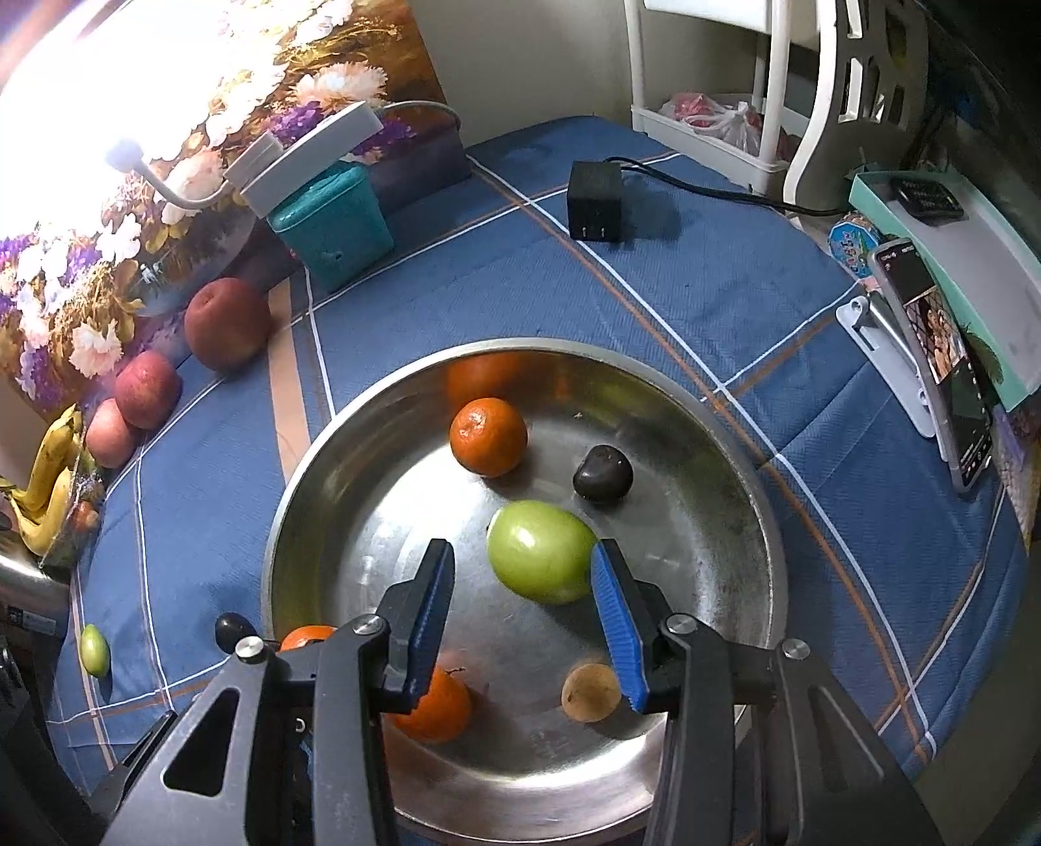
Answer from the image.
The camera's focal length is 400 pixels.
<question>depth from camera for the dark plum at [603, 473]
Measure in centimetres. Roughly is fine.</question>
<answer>~17 centimetres</answer>
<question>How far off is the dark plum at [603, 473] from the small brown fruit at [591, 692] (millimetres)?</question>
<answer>~93 millimetres</answer>
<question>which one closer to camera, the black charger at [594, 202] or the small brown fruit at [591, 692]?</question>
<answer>the small brown fruit</answer>
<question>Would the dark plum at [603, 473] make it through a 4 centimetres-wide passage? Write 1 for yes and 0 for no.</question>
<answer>1</answer>
